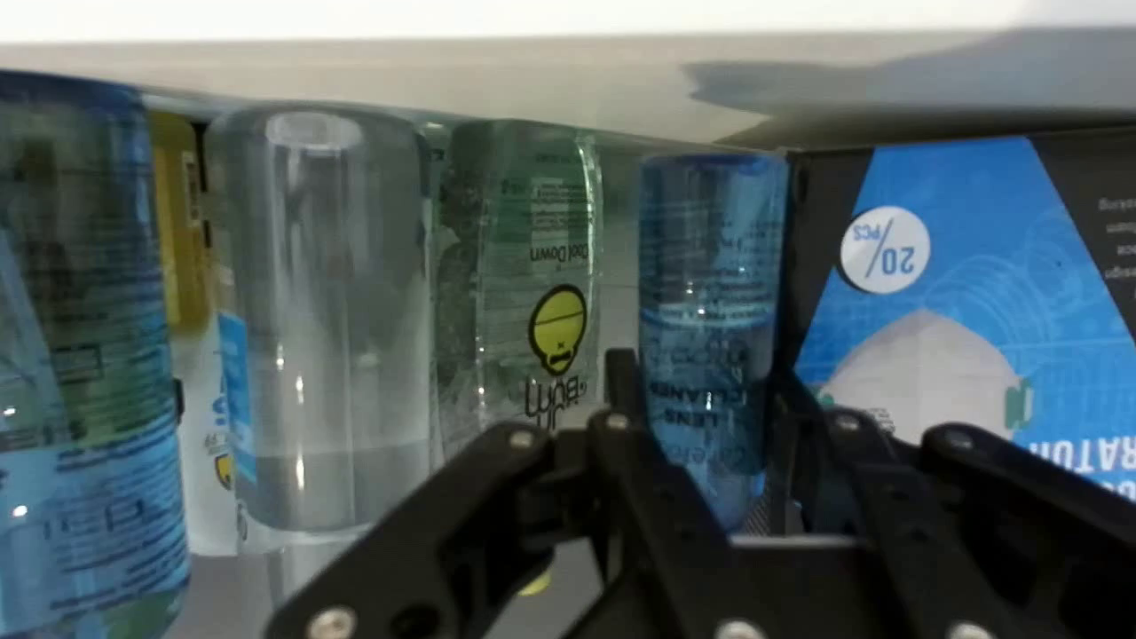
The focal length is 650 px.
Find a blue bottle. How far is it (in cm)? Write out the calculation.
Position in the image: (712, 196)
Edge pixels: (640, 336), (772, 344)
Apparent span = √((772 − 640)² + (344 − 336)²) = 132 px
Actual span ≈ 3.0 cm
Depth = focal length × actual span / apparent span = 650 × 3.0 / 132 = 14.8 cm
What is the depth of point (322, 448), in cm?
19.6
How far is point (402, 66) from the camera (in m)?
0.124
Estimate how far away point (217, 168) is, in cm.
18.9
